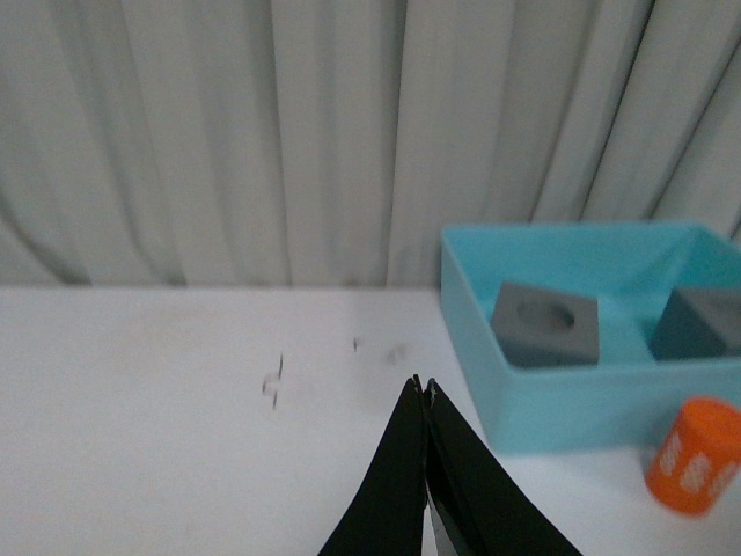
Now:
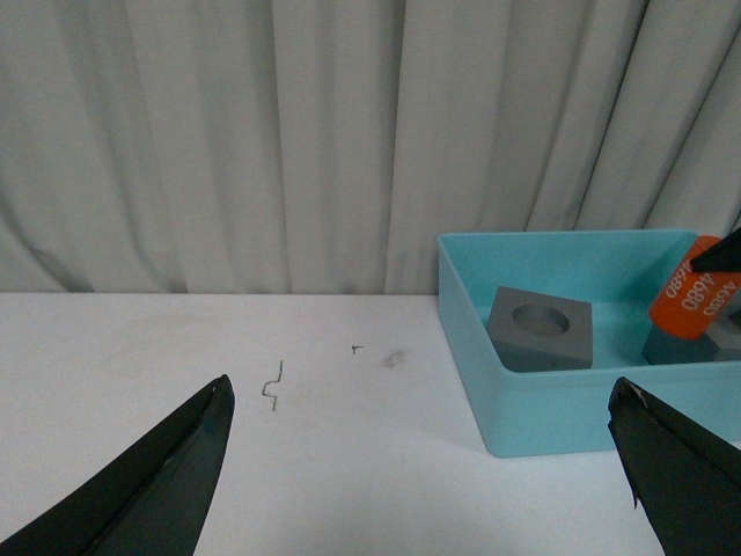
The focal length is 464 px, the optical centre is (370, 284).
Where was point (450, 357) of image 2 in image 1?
[453, 352]
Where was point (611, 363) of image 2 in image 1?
[618, 359]
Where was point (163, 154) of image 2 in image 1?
[161, 146]
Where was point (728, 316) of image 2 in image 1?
[735, 311]
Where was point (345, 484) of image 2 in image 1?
[346, 483]
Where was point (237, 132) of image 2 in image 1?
[236, 123]
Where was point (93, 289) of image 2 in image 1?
[90, 281]
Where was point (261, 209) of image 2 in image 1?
[260, 201]
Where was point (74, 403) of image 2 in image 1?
[72, 399]
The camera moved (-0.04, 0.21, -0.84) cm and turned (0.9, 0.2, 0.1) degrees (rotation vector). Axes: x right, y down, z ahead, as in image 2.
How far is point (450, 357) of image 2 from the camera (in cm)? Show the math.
Same point in image 1: (453, 352)
Lens distortion: small
With the camera's turn undone = (453, 352) rotated by (-0.9, -0.2, -0.1) degrees = (452, 359)
Disparity in x = 452 - 450 = 2 px, too small to triangulate
Depth by eye ~ 50.1 cm
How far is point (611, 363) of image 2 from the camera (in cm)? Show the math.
Same point in image 1: (618, 359)
Lens distortion: small
With the camera's turn undone = (618, 359) rotated by (-0.9, -0.2, -0.1) degrees = (617, 366)
Disparity in x = 617 - 611 = 6 px, too small to triangulate
Depth by eye ~ 49.3 cm
